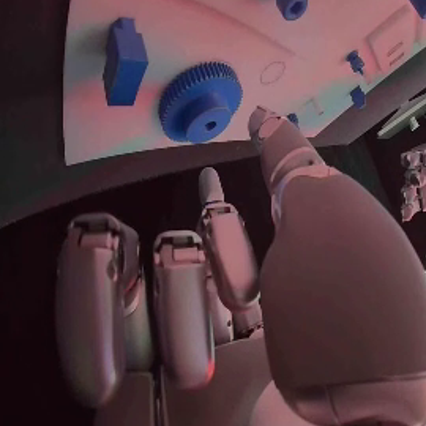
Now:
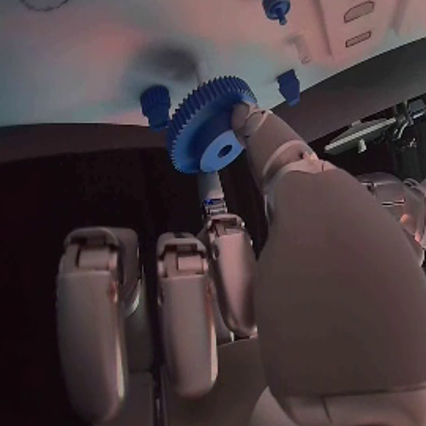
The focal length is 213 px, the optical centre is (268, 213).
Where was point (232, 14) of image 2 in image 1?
[332, 70]
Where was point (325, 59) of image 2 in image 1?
[377, 73]
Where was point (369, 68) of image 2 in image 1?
[406, 65]
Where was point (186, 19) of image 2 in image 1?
[313, 77]
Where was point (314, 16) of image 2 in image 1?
[370, 56]
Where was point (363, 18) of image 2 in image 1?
[397, 48]
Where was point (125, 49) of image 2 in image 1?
[283, 95]
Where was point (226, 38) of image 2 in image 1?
[327, 81]
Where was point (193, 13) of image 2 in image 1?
[316, 74]
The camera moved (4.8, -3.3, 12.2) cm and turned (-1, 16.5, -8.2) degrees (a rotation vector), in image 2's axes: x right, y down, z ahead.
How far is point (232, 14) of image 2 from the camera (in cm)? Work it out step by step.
Same point in image 1: (332, 70)
Lens distortion: too large to triangulate
Estimated depth ~ 10.1 cm
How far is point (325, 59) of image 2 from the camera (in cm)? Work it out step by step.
Same point in image 1: (377, 73)
Lens distortion: too large to triangulate
Estimated depth ~ 18.7 cm
